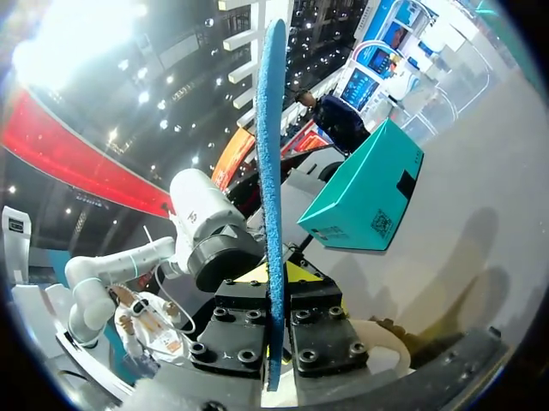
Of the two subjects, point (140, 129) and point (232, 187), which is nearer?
point (232, 187)

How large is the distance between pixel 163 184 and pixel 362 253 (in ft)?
22.411

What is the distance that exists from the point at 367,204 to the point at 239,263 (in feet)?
0.816

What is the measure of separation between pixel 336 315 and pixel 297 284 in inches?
1.03

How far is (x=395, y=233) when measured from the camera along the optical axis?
0.989ft

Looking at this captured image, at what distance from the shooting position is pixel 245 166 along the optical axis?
6.641m

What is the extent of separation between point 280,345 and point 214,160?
24.303ft

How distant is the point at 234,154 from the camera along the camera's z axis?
6490 mm

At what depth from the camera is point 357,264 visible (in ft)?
1.178

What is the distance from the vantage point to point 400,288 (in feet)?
0.626

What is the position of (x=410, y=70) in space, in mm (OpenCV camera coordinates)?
(4068, -3910, 3437)

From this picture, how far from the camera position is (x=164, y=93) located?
156.88 inches

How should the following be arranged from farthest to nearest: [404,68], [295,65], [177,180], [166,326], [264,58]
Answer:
1. [295,65]
2. [404,68]
3. [166,326]
4. [177,180]
5. [264,58]

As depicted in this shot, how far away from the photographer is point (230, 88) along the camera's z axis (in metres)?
5.499

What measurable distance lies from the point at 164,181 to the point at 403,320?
695.2 centimetres

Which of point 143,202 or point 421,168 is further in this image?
point 143,202

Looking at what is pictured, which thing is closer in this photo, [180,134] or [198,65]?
[198,65]

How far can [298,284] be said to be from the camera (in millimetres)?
82

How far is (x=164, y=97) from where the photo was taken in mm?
4049

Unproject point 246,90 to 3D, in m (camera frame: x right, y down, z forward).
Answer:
(-1.212, -4.067, 6.001)

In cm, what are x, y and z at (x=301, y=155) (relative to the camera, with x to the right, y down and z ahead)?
(36.9, -67.3, 286.4)

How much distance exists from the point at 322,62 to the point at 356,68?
101.02 inches

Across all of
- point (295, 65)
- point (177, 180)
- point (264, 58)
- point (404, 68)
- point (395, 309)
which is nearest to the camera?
point (264, 58)
